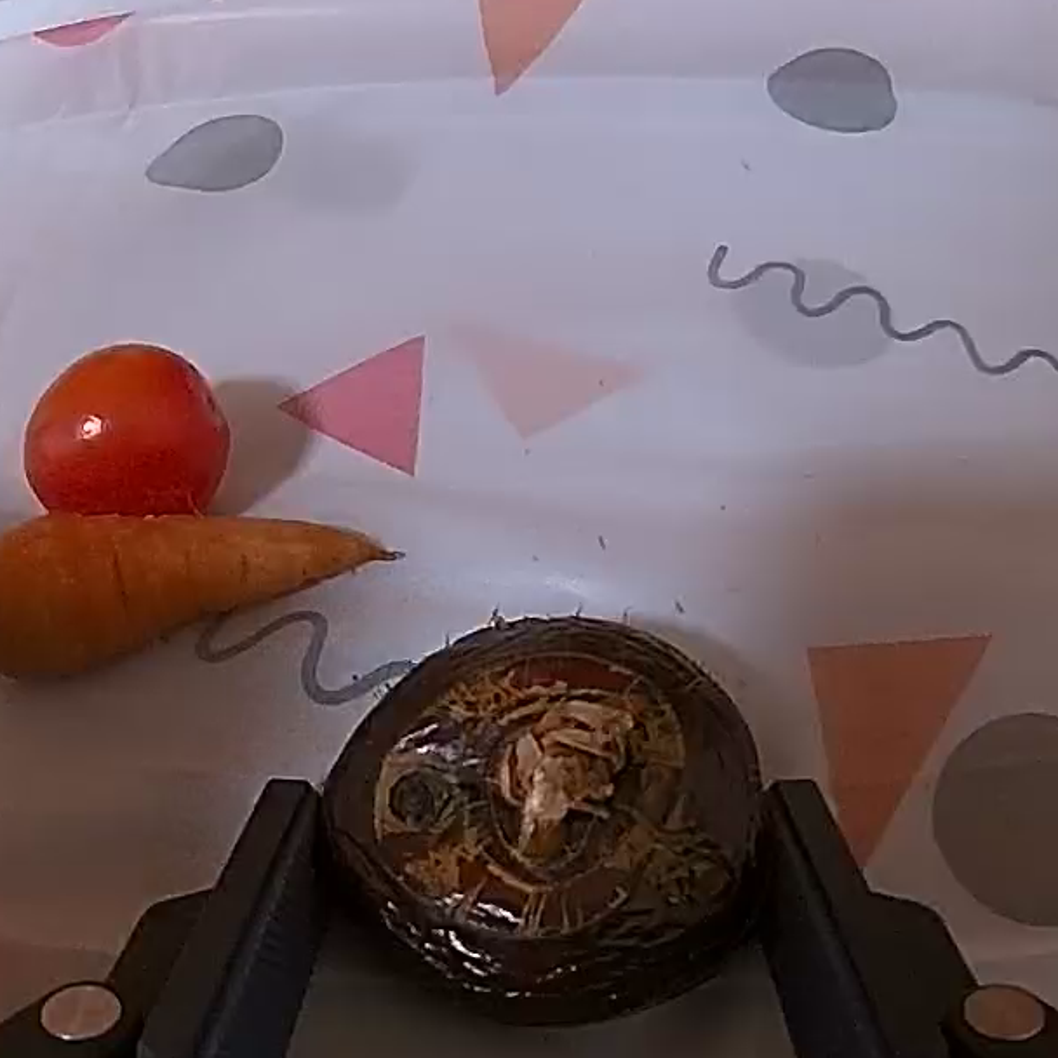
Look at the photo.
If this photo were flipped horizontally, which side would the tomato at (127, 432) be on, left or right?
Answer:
right
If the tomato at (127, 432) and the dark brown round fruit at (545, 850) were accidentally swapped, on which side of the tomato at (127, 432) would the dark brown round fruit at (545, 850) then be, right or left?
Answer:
left
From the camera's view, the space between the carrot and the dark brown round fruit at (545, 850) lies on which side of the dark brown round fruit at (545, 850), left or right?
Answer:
left
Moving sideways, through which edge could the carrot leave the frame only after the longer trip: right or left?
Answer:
right
